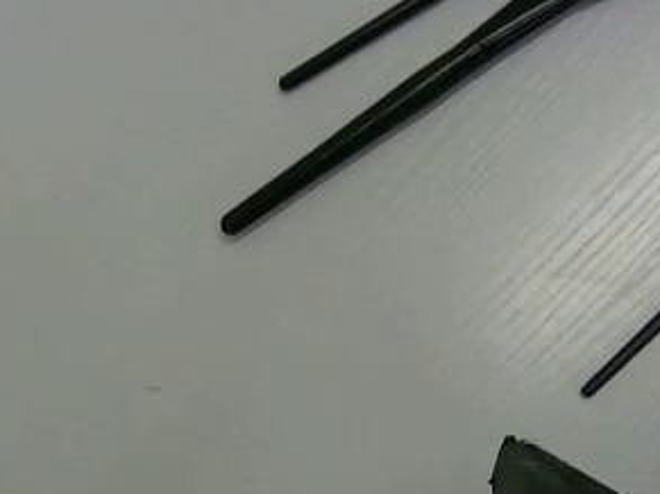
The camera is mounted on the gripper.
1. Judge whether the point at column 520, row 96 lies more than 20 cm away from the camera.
Yes
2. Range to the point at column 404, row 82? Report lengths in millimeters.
Approximately 312 mm.
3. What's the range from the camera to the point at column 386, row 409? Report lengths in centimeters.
30.0 cm or so.
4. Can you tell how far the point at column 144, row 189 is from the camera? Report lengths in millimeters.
Looks like 331 mm.
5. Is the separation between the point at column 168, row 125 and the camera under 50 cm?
Yes
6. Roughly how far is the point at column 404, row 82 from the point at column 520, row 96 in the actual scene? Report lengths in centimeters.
Just about 4.0 cm.
